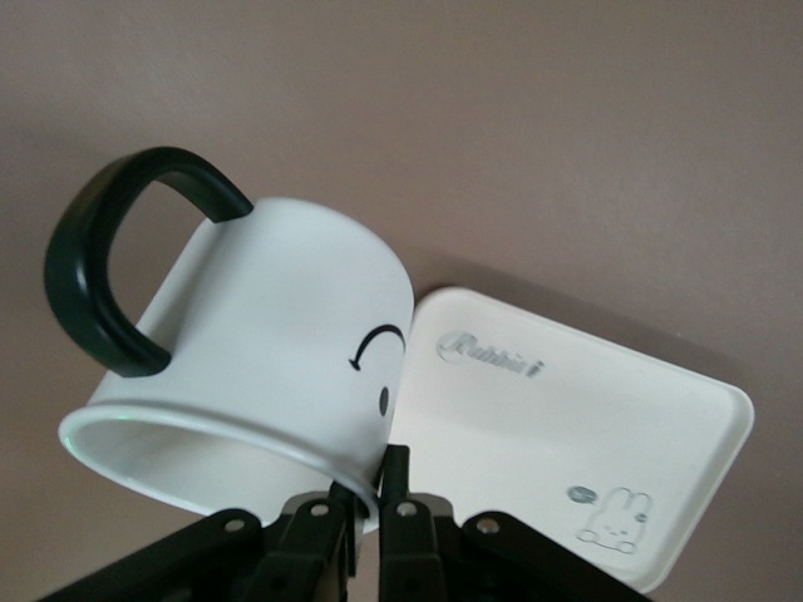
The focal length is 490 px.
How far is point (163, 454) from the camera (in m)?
0.168
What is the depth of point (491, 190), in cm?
36.4
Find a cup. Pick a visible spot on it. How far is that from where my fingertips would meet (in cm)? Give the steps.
Where the fingertips would meet: at (374, 490), depth: about 16.4 cm
Cup: at (246, 395), depth: about 11.5 cm
Ahead = object depth - fingertip depth = 11.5 - 16.4 = -4.9 cm
Right of the fingertips: about -2.7 cm
Down from the fingertips: about -4.1 cm
Straight-line distance = sqrt(ahead^2 + right^2 + down^2) = sqrt((-4.9)^2 + (-2.7)^2 + (-4.1)^2) = 6.9 cm
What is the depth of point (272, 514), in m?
0.175
